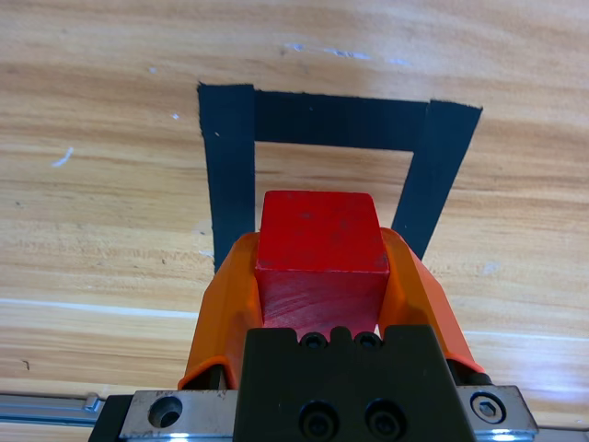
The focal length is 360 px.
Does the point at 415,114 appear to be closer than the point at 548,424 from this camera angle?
Yes

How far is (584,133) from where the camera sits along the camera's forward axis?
13.4cm

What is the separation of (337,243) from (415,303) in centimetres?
3.0

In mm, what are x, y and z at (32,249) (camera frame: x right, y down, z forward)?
(-131, 13, 180)

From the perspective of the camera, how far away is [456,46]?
0.384ft

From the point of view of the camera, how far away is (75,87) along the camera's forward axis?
0.424ft

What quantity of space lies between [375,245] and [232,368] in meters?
0.057

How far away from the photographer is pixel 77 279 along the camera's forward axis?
0.633 ft

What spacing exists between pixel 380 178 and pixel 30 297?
20.3 centimetres

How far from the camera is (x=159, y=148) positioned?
0.144 m

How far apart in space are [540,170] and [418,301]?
9.0 centimetres

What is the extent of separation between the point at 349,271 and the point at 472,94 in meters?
0.078

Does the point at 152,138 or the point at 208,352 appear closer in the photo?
the point at 208,352

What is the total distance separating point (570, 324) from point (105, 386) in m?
0.309

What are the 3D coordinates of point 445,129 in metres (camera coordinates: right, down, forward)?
(0.057, -0.035, 0.135)

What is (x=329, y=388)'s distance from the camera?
6.6 centimetres

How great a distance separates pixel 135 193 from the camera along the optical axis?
15.7 centimetres

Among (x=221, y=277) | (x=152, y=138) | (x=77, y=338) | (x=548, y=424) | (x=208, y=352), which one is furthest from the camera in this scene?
(x=548, y=424)

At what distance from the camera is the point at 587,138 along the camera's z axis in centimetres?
13.5

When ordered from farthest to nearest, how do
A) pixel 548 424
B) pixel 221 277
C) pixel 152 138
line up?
pixel 548 424 > pixel 152 138 > pixel 221 277

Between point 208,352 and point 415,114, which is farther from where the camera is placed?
point 415,114

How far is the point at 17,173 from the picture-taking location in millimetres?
153

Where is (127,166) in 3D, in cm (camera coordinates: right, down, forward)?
(-6.9, -2.4, 14.9)
